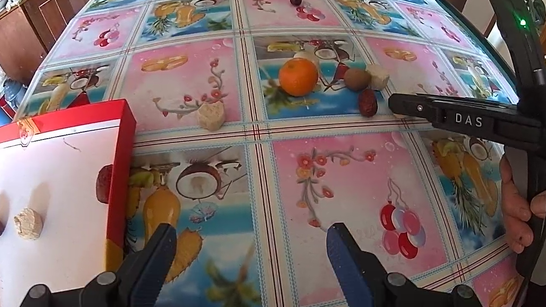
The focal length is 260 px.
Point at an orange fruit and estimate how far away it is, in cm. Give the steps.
Pixel: (298, 75)
Opposite edges: (278, 77), (318, 77)
Apparent size = 318 - 278 = 40 px
Real size: about 3.3 cm
Distance = focal length * real size / apparent size = 260 * 3.3 / 40 = 21.4 cm
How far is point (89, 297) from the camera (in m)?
0.06
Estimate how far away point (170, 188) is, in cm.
17.7
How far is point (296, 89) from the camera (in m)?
0.21
